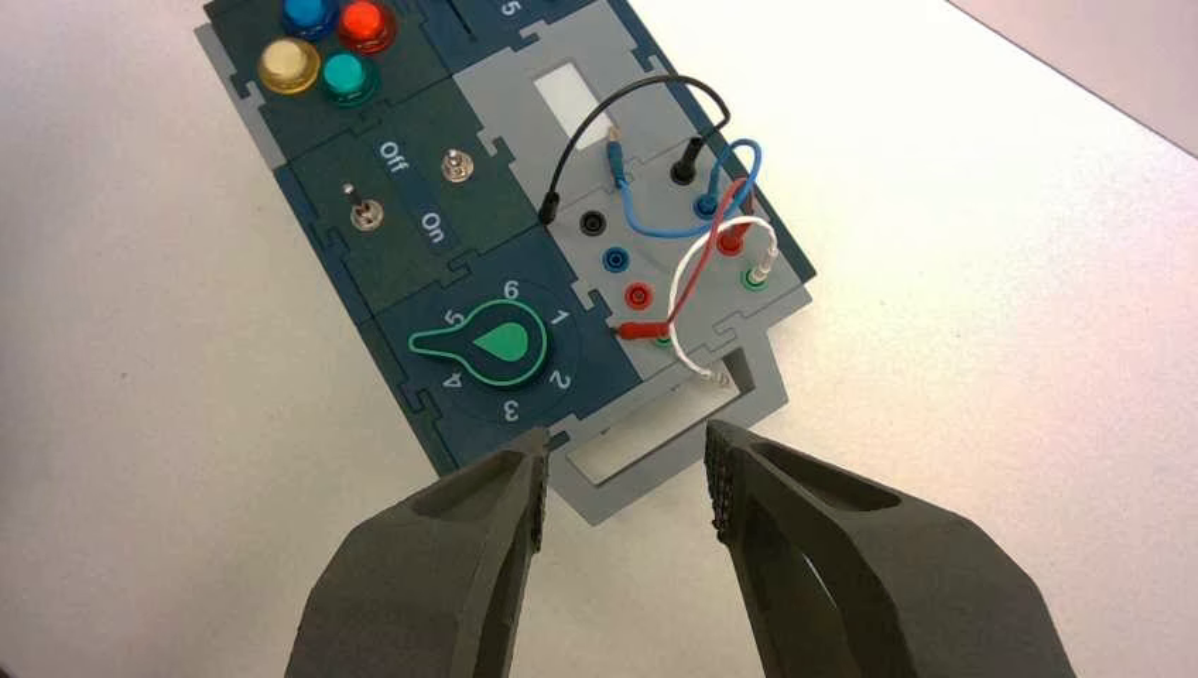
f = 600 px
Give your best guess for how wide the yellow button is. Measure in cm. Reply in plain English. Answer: The true width of the yellow button is 3 cm.
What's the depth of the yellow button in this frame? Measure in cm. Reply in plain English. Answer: The yellow button sits 32 cm from the camera.
